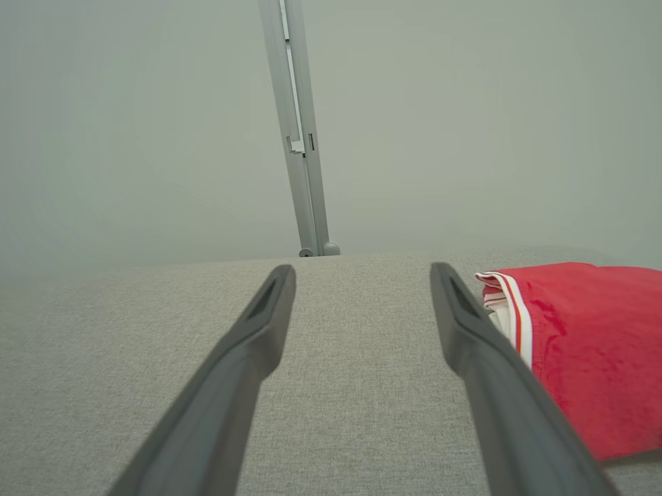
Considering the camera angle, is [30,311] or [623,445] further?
[30,311]

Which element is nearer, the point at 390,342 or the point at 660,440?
the point at 660,440

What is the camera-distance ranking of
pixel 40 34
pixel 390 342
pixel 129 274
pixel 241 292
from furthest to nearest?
pixel 40 34
pixel 129 274
pixel 241 292
pixel 390 342

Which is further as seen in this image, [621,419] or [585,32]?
[585,32]

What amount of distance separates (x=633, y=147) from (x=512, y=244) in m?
0.307

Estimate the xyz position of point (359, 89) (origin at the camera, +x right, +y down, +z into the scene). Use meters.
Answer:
(0.057, -0.318, 0.678)

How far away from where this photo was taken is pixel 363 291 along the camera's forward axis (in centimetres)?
40.8

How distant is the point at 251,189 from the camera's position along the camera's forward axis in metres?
0.783

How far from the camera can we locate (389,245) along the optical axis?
822mm

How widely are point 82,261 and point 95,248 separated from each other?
0.062 m

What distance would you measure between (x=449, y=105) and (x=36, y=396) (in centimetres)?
74.8

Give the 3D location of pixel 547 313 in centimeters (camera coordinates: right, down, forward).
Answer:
(16.7, 5.0, 25.4)

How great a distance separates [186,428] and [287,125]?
28.27 inches

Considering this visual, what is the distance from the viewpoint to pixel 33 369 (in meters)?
0.349

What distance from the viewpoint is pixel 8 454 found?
26.7cm

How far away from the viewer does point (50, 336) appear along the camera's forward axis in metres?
0.396

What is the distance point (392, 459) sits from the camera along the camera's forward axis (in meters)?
0.230

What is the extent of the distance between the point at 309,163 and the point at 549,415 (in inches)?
28.89

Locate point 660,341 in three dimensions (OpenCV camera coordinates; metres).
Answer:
(0.225, 0.064, 0.215)

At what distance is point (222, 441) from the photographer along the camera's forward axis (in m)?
0.062

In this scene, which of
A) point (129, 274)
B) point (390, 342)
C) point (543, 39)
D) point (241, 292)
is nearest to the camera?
point (390, 342)

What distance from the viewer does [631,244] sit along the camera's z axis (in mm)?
747

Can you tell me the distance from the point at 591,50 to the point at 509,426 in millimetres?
807
